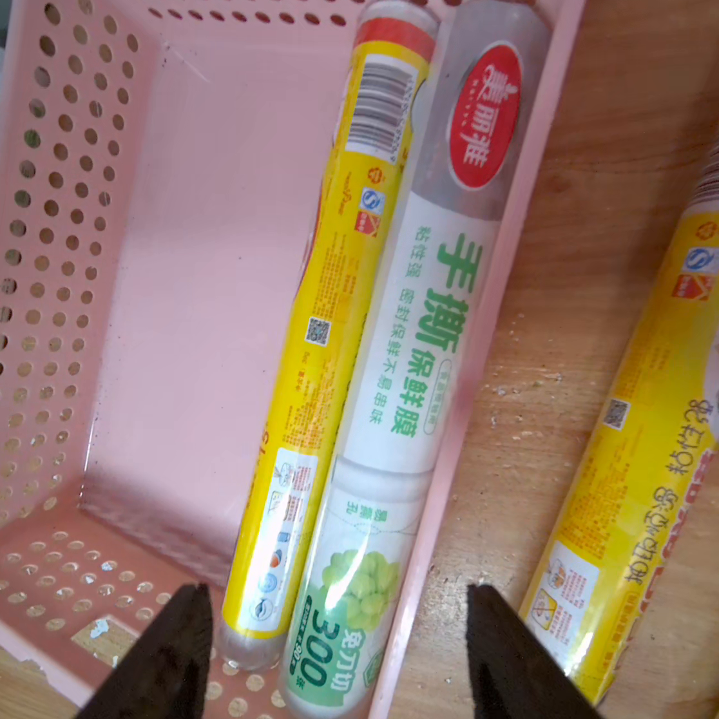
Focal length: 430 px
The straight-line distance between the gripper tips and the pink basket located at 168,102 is 30.1cm.
